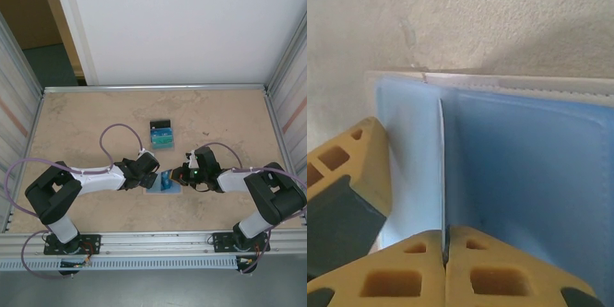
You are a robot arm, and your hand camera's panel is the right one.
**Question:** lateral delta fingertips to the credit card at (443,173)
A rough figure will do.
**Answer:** 2 millimetres to the left

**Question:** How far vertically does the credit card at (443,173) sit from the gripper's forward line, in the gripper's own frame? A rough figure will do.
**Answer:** 3 millimetres up

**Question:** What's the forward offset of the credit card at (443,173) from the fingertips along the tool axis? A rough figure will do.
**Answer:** Around 27 millimetres

